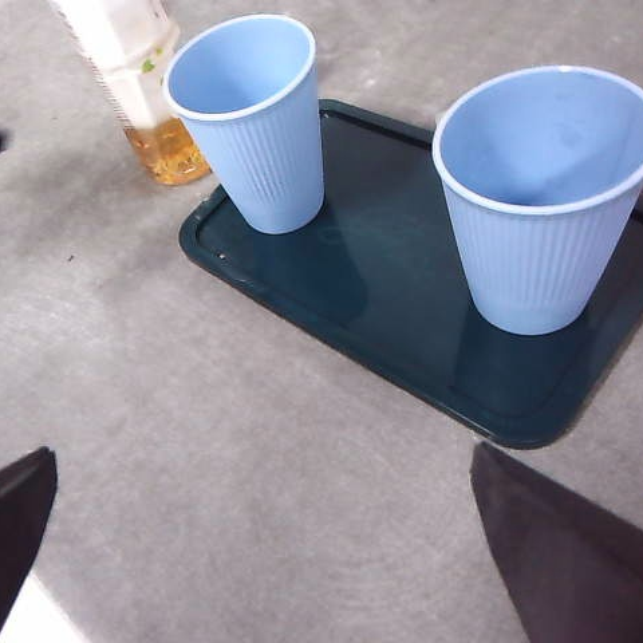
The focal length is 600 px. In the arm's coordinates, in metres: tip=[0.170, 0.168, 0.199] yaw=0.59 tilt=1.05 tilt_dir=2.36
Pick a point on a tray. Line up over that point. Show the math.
Tray: pixel (367, 277)
Where the gripper would land: (398, 629)
Offset right in the image ≈ 0.008 m (as if seen from straight overhead; perspective puts the point's pixel left of the landing spot)
Offset up in the image ≈ 0.185 m
Image right, in the arm's axes = (cos(yaw), sin(yaw)) = (cos(0.59), sin(0.59)) = (0.831, 0.556)
Image up, in the arm's axes = (-sin(yaw), cos(yaw)) = (-0.556, 0.831)
Move = offset right × image right + offset up × image up = 0.008 × (0.831, 0.556) + 0.185 × (-0.556, 0.831) = (-0.096, 0.158) m
Goal = tip + move = (0.170, 0.168) + (-0.096, 0.158) = (0.074, 0.326) m
Length of the move = √((-0.096)² + 0.158²) = 0.185 m
Already lined up (within 0.02 m)? 0.185 ≥ 0.02, so no
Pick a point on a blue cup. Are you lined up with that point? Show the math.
Blue cup: pixel (240, 86)
Where the gripper would land: (398, 629)
Offset right in the image ≈ -0.044 m
Offset up in the image ≈ 0.282 m
Image right, in the arm's axes = (cos(yaw), sin(yaw)) = (cos(0.59), sin(0.59)) = (0.831, 0.556)
Image up, in the arm's axes = (-sin(yaw), cos(yaw)) = (-0.556, 0.831)
Move = offset right × image right + offset up × image up = -0.044 × (0.831, 0.556) + 0.282 × (-0.556, 0.831) = (-0.193, 0.210) m
Goal = tip + move = (0.170, 0.168) + (-0.193, 0.210) = (-0.023, 0.378) m
Length of the move = √((-0.193)² + 0.210²) = 0.285 m
Lined up (within 0.02 m)? 0.285 ≥ 0.02, so no
